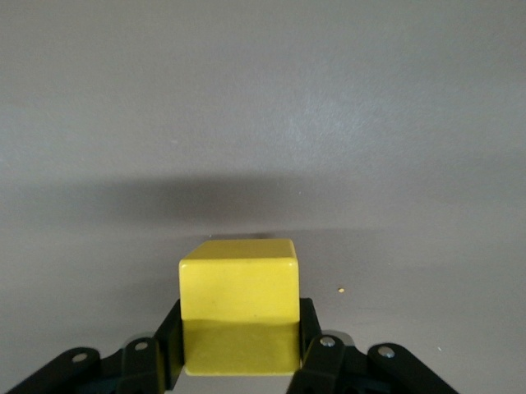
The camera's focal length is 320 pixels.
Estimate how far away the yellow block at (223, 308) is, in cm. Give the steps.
Physical span ≈ 5.1 cm
Edge pixels: (180, 309), (299, 307)
Span in the image = √((299 - 180)² + (309 - 307)²) = 119 px
Depth = focal length × physical span / span in the image = 320 × 5.1 / 119 = 13.7 cm
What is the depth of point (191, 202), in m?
0.203
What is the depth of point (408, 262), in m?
0.208
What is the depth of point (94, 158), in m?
0.200
